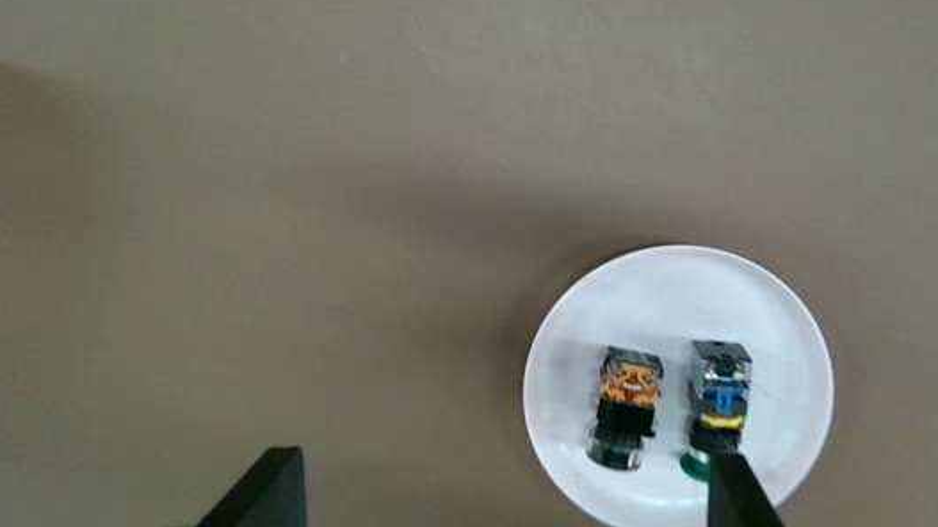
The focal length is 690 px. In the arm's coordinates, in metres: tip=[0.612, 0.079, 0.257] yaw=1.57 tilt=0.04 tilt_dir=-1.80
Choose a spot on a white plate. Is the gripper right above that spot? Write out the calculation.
White plate: pixel (666, 296)
Where the gripper would land: (554, 270)
Error right in the picture ~ 0.068 m
Error up in the picture ~ -0.016 m
Picture right, in the arm's axes = (cos(yaw), sin(yaw)) = (cos(1.57), sin(1.57)) = (0.001, 1.000)
Picture up, in the arm's axes = (-sin(yaw), cos(yaw)) = (-1.000, 0.001)
Move = error right * picture right + error up * picture up = 0.068 * (0.001, 1.000) + (-0.016) * (-1.000, 0.001) = (0.016, 0.068) m
Goal = tip + move = (0.612, 0.079) + (0.016, 0.068) = (0.628, 0.147) m
Length of the move = sqrt(0.016**2 + 0.068**2) = 0.070 m
Lined up (within 0.02 m)? 0.070 >= 0.02, so no
